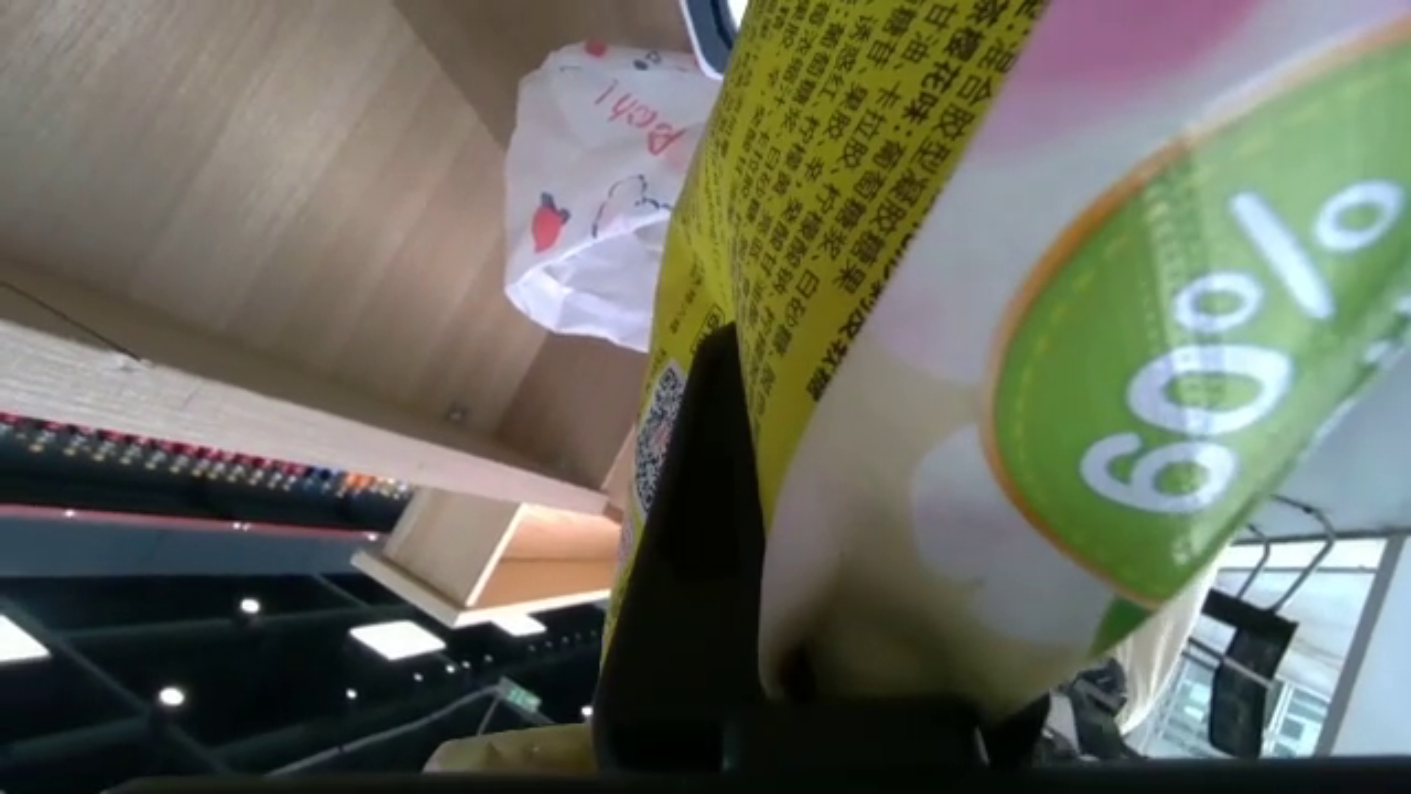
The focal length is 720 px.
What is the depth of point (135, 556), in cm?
256.1
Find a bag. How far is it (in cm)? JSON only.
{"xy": [614, 100], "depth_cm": 34.4}
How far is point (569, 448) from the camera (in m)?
0.81
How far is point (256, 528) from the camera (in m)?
2.82
